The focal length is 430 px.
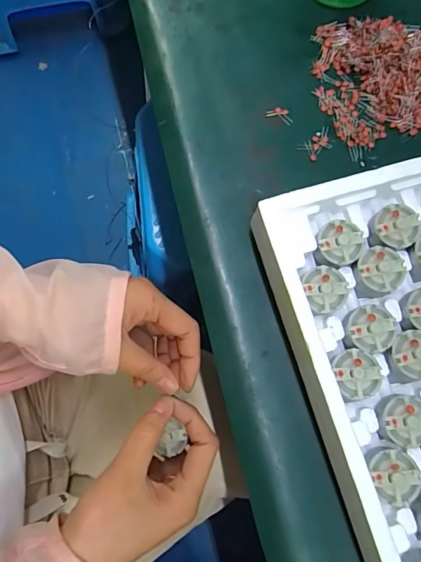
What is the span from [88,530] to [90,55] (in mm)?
1229

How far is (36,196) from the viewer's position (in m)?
1.133

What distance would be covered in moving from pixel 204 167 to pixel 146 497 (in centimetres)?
24.0

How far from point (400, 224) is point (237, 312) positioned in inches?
5.01

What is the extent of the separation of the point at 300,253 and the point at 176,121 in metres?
0.154

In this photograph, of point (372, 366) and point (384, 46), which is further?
point (384, 46)

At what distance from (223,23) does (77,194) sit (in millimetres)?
834

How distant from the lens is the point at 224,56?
372 millimetres

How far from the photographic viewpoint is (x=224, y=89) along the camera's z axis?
14.30 inches

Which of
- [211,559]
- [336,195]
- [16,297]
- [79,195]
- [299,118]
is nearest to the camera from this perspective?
[16,297]

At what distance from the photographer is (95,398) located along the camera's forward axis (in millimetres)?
426

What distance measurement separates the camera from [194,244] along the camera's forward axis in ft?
1.093

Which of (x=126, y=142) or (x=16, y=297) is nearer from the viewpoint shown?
(x=16, y=297)

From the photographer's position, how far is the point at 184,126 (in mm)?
347

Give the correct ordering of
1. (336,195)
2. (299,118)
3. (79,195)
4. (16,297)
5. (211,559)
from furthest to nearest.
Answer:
(79,195), (211,559), (299,118), (336,195), (16,297)

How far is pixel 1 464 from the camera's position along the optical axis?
0.344 metres

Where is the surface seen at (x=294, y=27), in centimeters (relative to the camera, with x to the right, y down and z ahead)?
(7.4, -22.3, 37.9)

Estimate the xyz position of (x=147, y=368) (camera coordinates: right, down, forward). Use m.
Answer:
(-0.045, 0.062, 0.304)

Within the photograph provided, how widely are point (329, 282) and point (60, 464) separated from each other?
1.039 feet

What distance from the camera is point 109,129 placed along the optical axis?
1.168 metres

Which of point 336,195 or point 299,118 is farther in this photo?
point 299,118

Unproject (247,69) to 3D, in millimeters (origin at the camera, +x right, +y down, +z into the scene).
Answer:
(31, -181, 369)

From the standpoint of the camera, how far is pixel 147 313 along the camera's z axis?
29.5 centimetres
